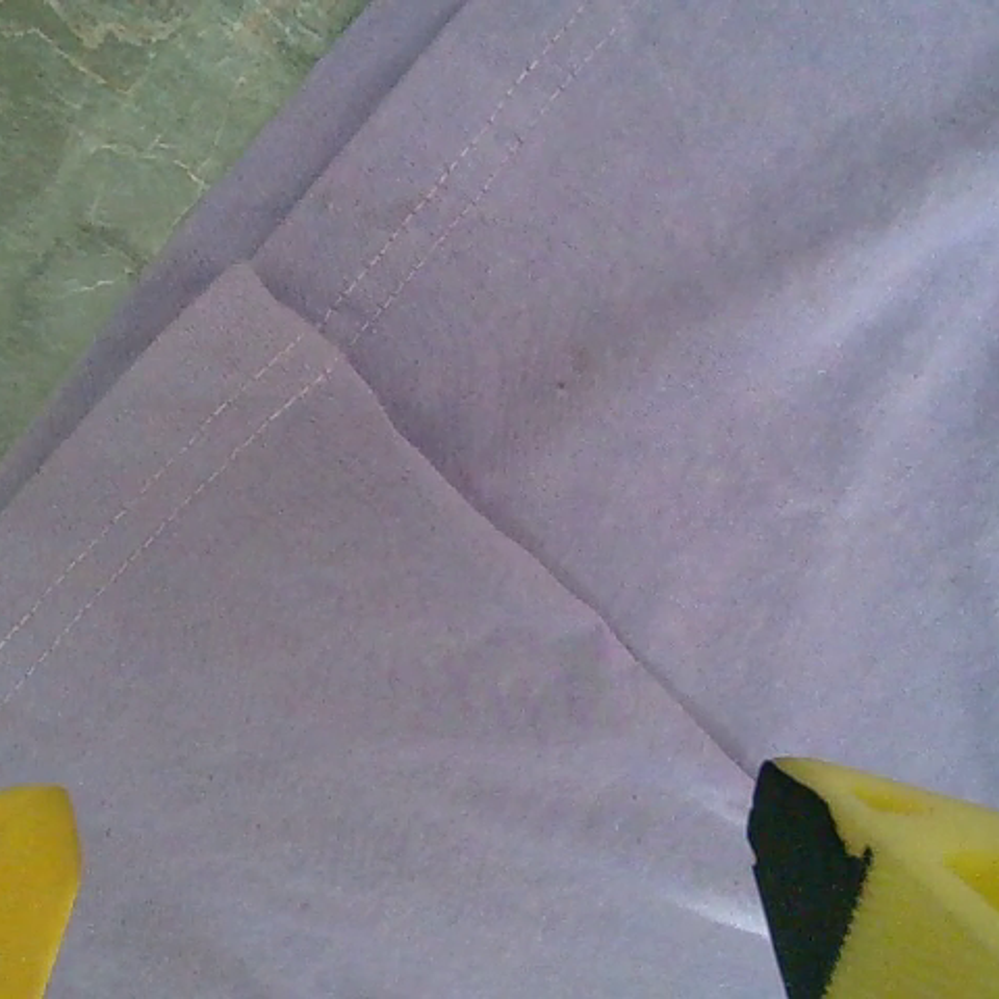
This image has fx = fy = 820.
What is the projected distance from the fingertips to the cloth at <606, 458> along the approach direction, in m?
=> 0.068 m
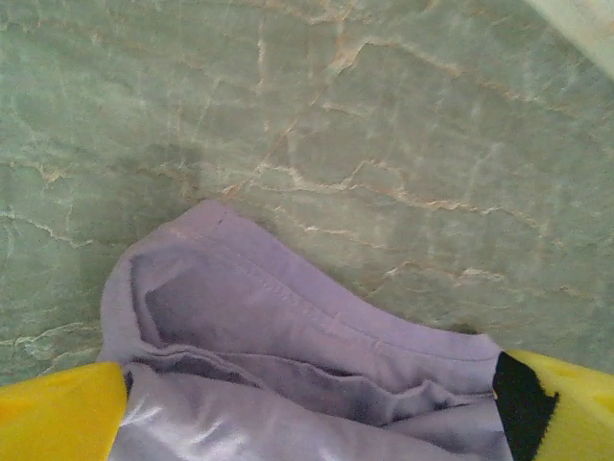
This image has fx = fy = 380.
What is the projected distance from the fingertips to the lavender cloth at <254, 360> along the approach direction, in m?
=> 0.067 m
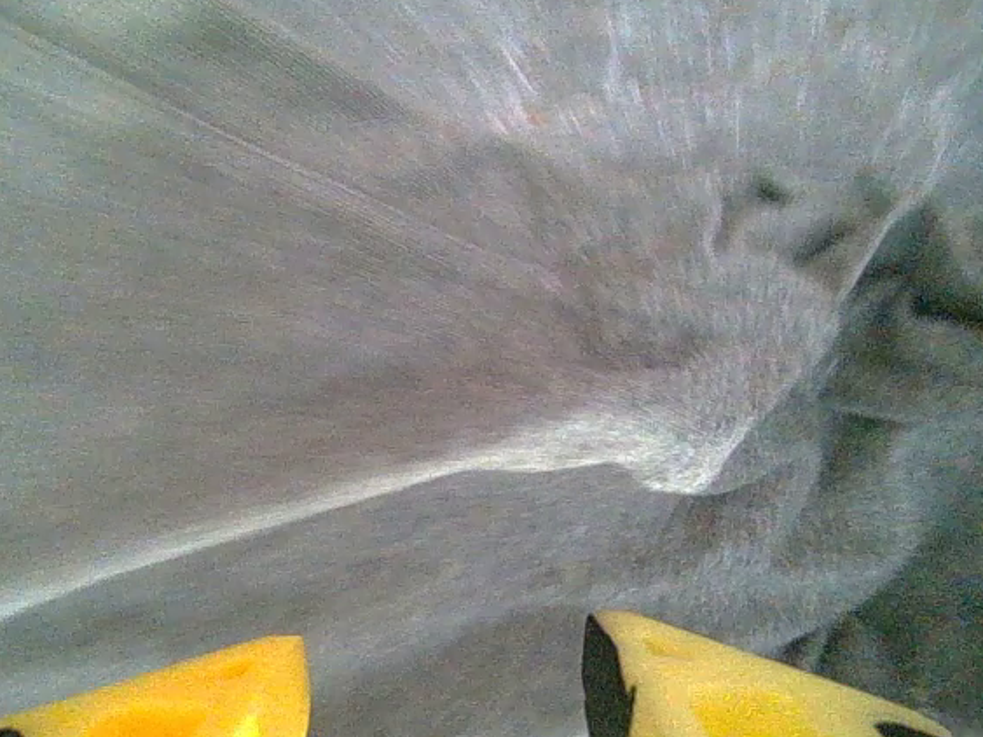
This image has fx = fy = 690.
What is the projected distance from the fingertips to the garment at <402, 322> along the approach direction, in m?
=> 0.084 m
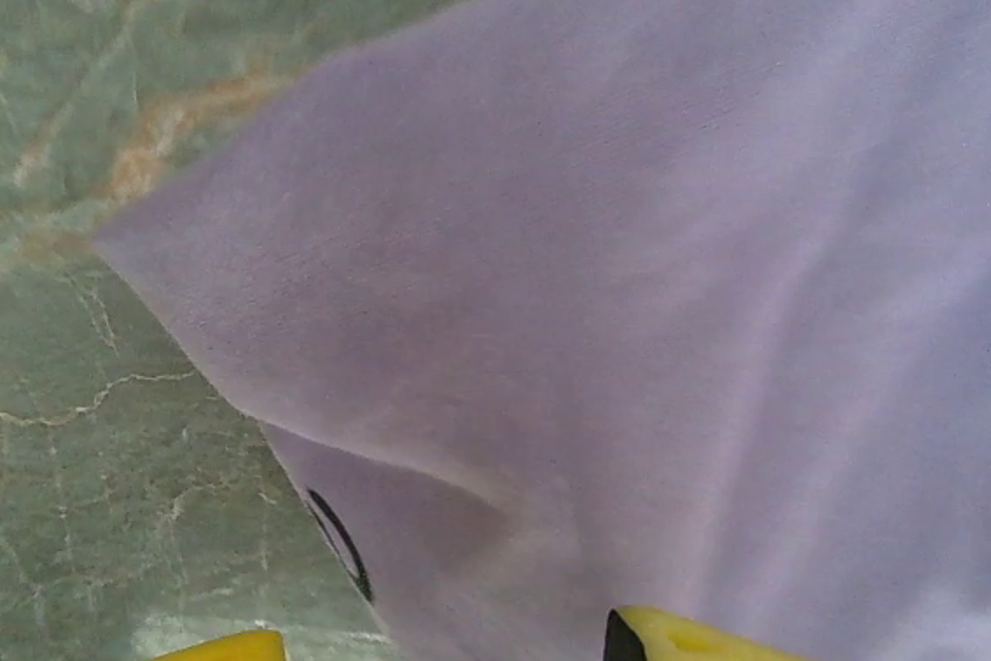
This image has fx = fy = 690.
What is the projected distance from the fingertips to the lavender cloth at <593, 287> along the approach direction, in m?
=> 0.051 m
